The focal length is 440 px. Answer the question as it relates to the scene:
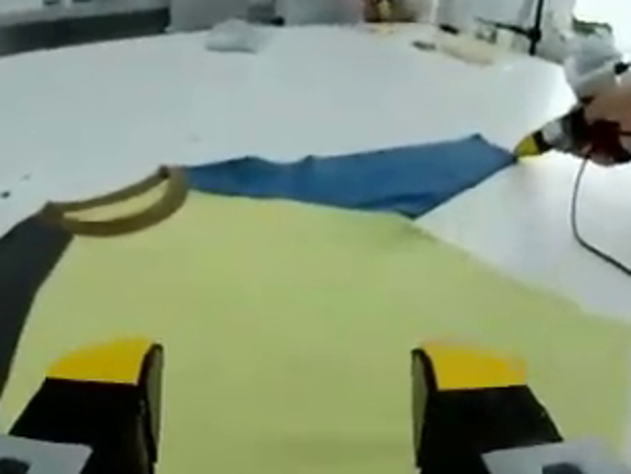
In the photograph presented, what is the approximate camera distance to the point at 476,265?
0.352 meters

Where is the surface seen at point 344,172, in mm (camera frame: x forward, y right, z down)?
(461, 31, -67)

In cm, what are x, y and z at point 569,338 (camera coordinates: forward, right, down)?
(28.9, 19.2, 8.5)

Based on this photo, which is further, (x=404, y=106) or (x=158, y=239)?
(x=404, y=106)

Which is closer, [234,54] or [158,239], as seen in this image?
[158,239]

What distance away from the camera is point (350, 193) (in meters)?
0.423

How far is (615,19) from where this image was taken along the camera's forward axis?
13.158 feet

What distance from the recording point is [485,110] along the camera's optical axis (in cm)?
75.0

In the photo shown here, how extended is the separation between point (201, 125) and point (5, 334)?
0.367 m

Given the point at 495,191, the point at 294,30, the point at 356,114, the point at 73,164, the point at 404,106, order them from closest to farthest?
the point at 73,164, the point at 495,191, the point at 356,114, the point at 404,106, the point at 294,30

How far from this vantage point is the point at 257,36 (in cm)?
89.4

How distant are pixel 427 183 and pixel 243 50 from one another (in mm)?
609

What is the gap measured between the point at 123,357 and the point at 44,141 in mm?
438

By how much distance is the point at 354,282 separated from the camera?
32.0cm

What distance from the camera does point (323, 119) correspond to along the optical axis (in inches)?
23.42

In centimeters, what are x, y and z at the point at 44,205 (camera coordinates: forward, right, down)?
(33.0, -23.4, -1.8)

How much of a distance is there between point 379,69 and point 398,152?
44.9cm

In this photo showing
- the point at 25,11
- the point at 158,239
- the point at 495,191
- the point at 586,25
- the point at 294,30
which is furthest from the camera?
the point at 586,25

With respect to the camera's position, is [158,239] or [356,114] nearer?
[158,239]

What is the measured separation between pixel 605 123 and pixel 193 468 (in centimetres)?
52.0

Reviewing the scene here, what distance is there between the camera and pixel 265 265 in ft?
1.045

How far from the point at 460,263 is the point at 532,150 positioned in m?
0.281

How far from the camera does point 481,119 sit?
27.58 inches
